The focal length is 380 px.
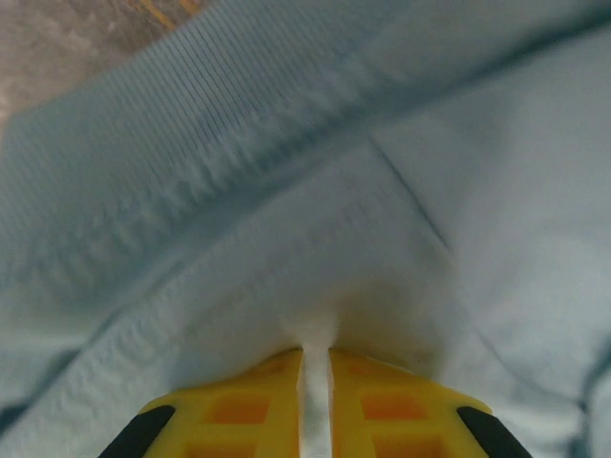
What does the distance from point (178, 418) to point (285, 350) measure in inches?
1.22

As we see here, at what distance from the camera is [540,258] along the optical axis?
0.081 meters

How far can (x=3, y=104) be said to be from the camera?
62 mm

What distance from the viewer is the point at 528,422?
112 millimetres

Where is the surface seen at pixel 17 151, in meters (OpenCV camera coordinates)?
(-0.052, -0.014, 0.065)

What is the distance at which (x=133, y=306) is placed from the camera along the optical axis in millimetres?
72

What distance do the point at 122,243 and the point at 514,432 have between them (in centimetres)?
12.4

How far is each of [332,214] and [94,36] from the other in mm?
49

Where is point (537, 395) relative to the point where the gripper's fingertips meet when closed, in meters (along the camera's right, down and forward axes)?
(0.064, 0.012, 0.013)

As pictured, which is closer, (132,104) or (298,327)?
(132,104)

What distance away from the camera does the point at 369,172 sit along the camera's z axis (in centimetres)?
7.0

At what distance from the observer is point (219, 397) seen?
68 millimetres

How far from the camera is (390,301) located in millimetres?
84

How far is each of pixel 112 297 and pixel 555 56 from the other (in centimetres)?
8.9

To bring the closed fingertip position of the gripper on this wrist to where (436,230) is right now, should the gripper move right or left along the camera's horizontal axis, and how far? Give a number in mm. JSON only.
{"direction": "right", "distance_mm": 25}

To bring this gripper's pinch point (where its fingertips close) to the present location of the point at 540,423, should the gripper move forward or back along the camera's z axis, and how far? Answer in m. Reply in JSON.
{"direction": "forward", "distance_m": 0.020}

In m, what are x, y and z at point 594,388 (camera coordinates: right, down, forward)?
(0.081, 0.045, 0.105)

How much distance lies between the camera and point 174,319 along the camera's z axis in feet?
0.240

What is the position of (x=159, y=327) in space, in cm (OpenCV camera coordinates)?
(-3.0, 1.9, 7.3)

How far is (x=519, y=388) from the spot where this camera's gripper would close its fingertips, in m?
0.059

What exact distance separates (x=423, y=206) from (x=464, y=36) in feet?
0.099

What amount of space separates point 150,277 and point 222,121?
32 millimetres

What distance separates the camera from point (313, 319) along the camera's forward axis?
0.270ft

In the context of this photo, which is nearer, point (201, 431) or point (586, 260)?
point (201, 431)
